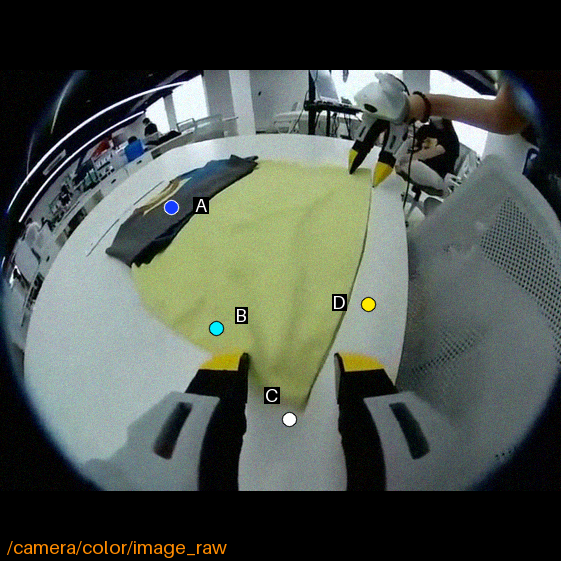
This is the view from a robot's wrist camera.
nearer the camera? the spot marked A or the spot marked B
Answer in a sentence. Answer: The spot marked B sits closer.
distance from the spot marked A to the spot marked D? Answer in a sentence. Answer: It's about 12.6 inches.
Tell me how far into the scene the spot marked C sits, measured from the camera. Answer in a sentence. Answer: It's about 3.7 inches away.
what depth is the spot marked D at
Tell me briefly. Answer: Somewhere near 5.6 inches.
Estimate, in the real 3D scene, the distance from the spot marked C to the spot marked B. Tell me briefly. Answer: Roughly 3.4 inches.
